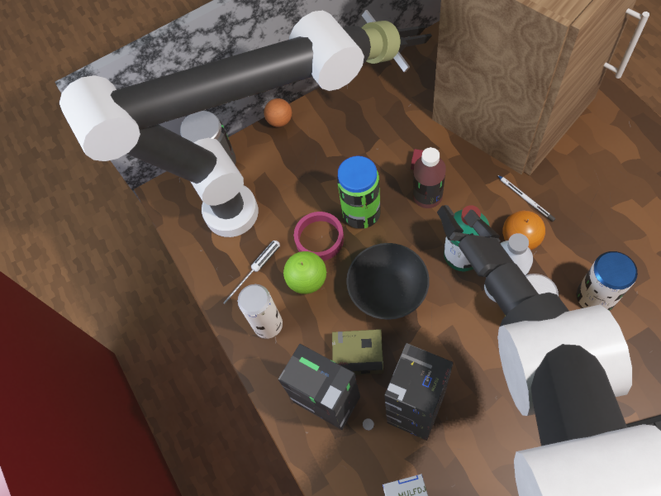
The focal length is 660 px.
how far apart the jar at (359, 192) and the can at (260, 311)
Report lengths in millimeters.
The direct distance between the jar at (359, 192) and the can at (260, 311) works out to 262 mm.
In this image, is the can at (260, 311) over 2000 mm away from the camera?
no
How much farther away does pixel (159, 159) sit than pixel (634, 470) in millimeters?
The distance from the camera to pixel (159, 159) exceeds that to pixel (634, 470) by 468 mm.
